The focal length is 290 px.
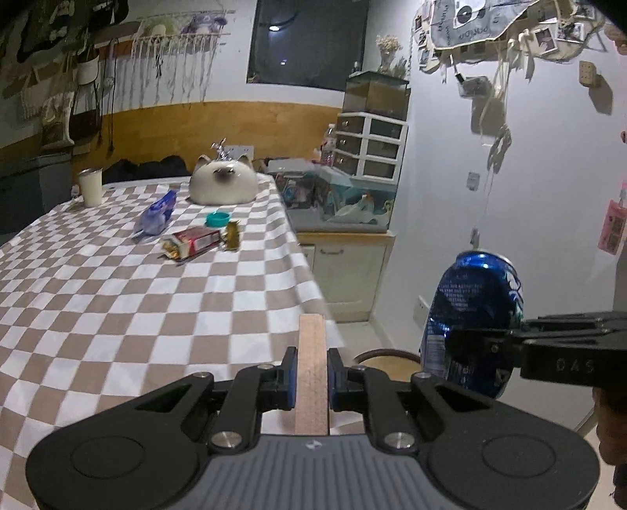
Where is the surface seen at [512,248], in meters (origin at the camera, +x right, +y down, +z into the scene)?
(0.541, -0.101, 0.658)

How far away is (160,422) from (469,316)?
0.612 feet

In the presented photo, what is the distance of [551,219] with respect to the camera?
51.9 cm

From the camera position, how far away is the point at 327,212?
50.46 inches

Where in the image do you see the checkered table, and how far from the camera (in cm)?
(118, 314), 28.3 cm

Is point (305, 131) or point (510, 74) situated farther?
point (305, 131)

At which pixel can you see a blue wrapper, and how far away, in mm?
(157, 214), 455 mm

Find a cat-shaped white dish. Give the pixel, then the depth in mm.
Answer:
[223, 183], 645 mm

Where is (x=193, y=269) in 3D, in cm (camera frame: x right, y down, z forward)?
(-17.0, -2.3, 39.1)

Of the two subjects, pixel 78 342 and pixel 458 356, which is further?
pixel 78 342

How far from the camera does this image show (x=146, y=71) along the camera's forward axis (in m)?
1.125

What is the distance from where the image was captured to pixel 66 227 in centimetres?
50.3

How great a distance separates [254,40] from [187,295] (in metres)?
1.705

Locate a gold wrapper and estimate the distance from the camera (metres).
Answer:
[232,235], 0.450 metres

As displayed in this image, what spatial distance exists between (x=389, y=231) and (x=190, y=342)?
1216 mm

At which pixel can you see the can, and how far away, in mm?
(470, 314), 177 mm

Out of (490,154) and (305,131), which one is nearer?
(490,154)

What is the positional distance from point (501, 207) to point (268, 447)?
0.867 metres

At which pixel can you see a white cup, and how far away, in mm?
(91,187), 611 mm

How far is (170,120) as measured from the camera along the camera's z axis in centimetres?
132.6

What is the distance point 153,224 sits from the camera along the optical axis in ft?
1.506

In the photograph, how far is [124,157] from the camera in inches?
52.92

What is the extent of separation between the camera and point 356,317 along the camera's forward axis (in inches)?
61.24
